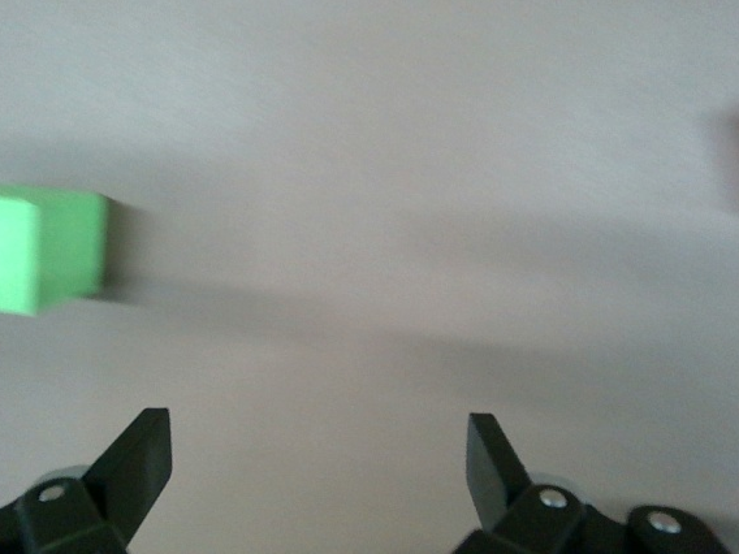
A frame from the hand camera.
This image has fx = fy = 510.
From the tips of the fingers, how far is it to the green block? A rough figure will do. About 7 inches
